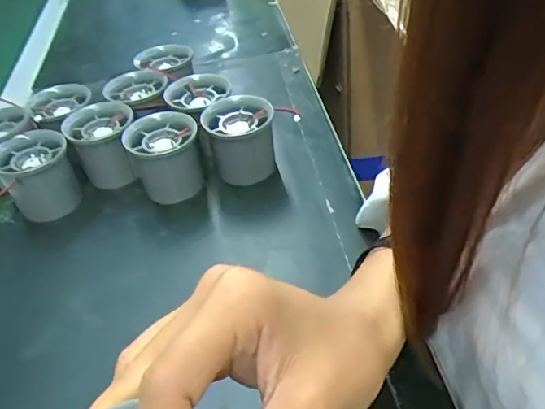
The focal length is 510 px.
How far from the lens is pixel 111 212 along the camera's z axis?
1.332 feet

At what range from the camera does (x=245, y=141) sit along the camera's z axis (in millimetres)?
382

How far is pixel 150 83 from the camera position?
18.21 inches

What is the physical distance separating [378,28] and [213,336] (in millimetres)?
419

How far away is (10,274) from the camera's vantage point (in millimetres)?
367

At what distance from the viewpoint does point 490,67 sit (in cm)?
13.3

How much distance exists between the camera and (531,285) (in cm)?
15.6

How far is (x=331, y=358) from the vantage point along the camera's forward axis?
177 millimetres

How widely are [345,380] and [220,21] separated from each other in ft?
2.024

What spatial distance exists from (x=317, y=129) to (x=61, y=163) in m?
0.217

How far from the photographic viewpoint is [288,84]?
52.7 cm

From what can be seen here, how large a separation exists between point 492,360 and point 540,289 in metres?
0.036

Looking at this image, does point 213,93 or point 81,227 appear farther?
point 213,93

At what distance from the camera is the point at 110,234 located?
15.38 inches

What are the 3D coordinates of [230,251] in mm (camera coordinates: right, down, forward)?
(-30, 34, 368)

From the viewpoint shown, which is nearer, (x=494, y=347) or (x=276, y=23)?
(x=494, y=347)

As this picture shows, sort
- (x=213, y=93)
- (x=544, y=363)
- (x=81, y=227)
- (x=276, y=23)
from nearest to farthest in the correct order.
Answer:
(x=544, y=363), (x=81, y=227), (x=213, y=93), (x=276, y=23)

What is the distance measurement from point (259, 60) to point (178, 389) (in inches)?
19.10

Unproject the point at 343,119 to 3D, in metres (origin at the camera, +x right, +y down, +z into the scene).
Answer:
(0.079, -0.094, 0.565)

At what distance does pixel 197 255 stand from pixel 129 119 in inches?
5.02

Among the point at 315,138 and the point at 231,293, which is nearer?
the point at 231,293

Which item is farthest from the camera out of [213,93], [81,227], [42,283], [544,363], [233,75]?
[233,75]

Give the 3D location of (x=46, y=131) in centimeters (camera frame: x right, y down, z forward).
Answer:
(-17.8, -5.8, 40.3)
